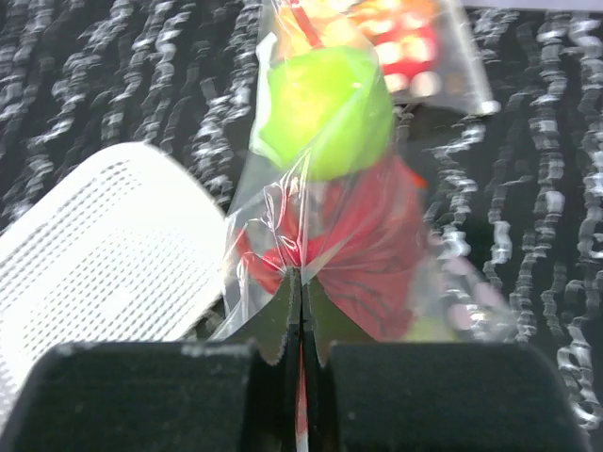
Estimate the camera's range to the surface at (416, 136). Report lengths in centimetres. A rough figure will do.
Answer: 48
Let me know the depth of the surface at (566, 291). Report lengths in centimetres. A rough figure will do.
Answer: 41
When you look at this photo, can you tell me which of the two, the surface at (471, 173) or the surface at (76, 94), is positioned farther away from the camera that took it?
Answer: surface at (76, 94)
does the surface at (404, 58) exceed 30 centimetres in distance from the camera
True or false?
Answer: true
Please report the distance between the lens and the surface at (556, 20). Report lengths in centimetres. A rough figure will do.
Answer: 50
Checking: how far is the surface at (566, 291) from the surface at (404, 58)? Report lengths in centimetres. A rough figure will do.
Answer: 32
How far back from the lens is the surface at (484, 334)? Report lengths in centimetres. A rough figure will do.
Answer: 36
